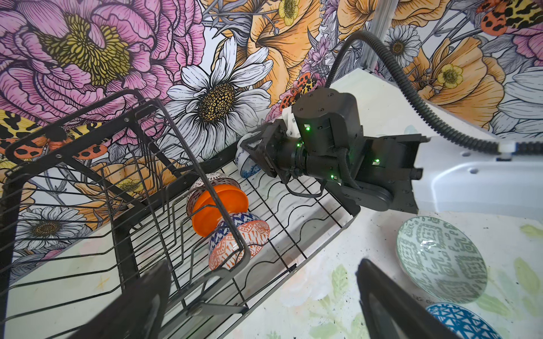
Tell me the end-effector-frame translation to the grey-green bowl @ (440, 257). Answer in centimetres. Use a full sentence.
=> Move the gripper 31.0 cm right, 19.9 cm down and 16.3 cm forward.
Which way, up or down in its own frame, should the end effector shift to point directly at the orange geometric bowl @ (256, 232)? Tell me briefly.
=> You'd move down.
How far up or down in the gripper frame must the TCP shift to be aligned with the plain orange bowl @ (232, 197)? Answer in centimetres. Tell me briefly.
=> The gripper should go 13.8 cm down.
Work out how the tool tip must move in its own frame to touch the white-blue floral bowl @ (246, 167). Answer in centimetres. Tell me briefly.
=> You'd move 3.9 cm left, 13.1 cm down and 35.5 cm forward.
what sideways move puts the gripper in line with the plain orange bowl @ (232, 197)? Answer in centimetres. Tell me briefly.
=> For the plain orange bowl @ (232, 197): 6.0 cm left.
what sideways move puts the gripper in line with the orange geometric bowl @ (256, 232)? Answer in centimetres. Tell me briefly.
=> For the orange geometric bowl @ (256, 232): 1.2 cm left.
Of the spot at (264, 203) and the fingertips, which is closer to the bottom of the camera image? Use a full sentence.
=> The fingertips are closer to the bottom edge than the spot at (264, 203).
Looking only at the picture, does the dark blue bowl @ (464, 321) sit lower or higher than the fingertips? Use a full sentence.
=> In the picture, the dark blue bowl @ (464, 321) appears lower than the fingertips.
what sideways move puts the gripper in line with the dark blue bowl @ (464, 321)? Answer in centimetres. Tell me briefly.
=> For the dark blue bowl @ (464, 321): 28.3 cm right.
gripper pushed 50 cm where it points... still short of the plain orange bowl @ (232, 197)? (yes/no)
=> no
